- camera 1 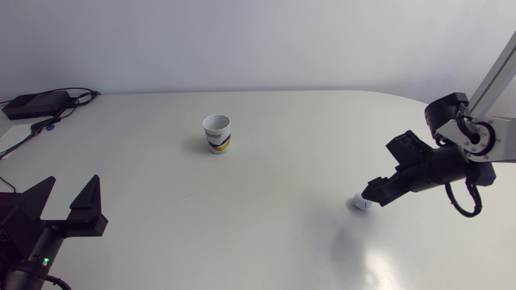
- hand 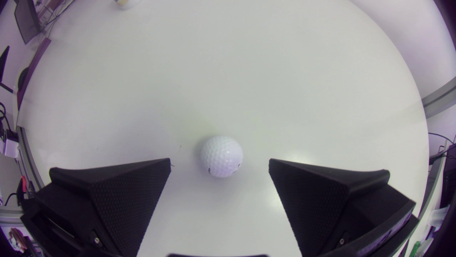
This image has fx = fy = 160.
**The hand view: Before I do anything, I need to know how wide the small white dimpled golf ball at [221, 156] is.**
I'd put it at 1.7 inches.

